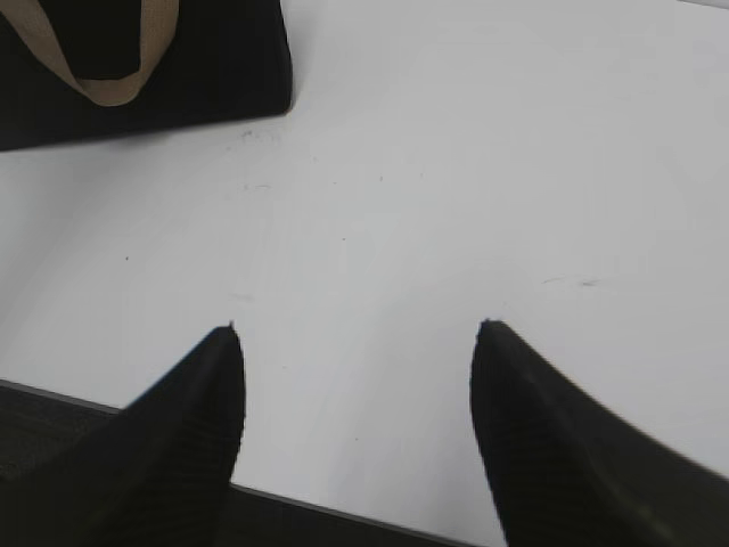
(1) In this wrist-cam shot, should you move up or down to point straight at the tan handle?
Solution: Up
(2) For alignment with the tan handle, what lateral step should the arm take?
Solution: Left by 21.6 centimeters
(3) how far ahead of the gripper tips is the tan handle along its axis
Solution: Roughly 31.2 centimeters
